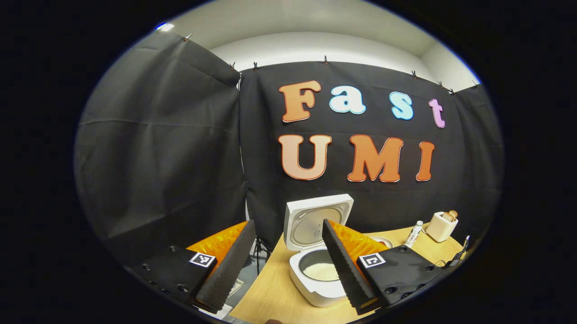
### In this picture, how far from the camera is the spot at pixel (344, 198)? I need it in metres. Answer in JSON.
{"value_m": 0.403}

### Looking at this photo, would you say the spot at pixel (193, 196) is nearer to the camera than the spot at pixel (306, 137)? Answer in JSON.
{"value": true}

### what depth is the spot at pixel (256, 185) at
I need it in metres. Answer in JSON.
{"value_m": 0.972}

